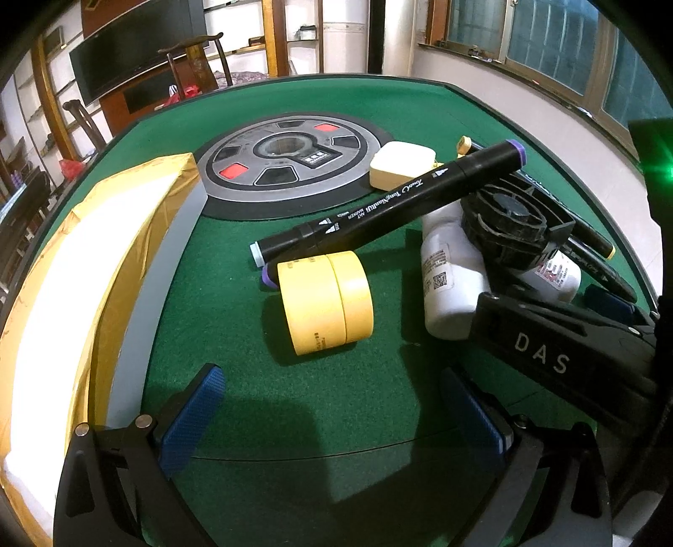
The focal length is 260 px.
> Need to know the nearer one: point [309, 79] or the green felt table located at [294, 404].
The green felt table located at [294, 404].
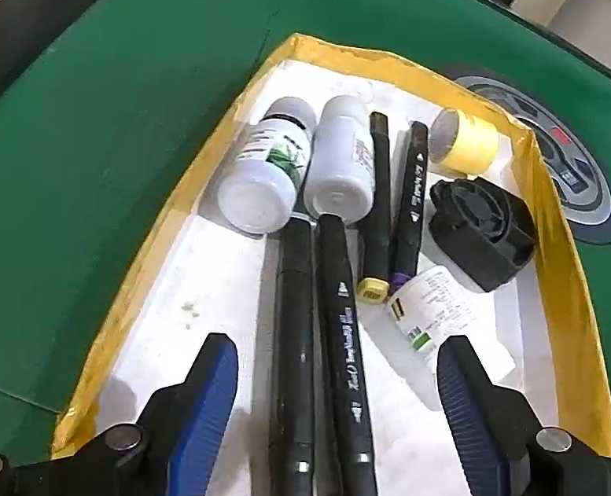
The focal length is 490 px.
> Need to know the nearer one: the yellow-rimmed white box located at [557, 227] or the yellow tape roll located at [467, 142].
The yellow-rimmed white box.
